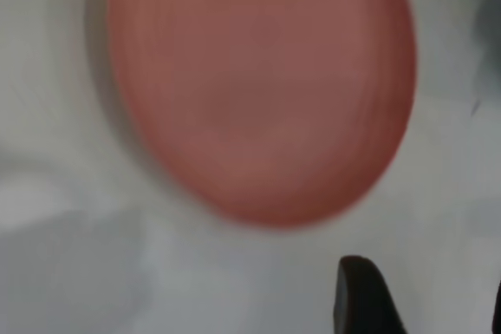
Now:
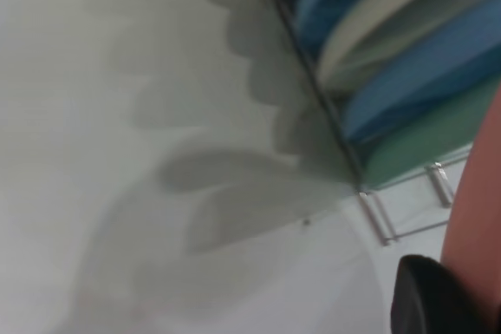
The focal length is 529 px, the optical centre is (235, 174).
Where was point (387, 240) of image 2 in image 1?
out of view
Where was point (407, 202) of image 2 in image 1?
out of view
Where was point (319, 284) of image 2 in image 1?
[460, 199]
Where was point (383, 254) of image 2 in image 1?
out of view
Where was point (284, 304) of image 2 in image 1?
[431, 202]
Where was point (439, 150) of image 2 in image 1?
out of view
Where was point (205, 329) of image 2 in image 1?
[372, 194]
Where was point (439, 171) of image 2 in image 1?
out of view
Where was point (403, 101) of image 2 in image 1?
out of view
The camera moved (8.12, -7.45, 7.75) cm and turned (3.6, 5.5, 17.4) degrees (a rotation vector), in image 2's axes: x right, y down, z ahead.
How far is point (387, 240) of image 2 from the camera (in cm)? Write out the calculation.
Same point in image 1: out of view, so can't triangulate
Depth by eye ≈ 39.6 cm
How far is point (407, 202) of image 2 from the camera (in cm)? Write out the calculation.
Same point in image 1: out of view, so can't triangulate
Depth by eye ≈ 41.9 cm
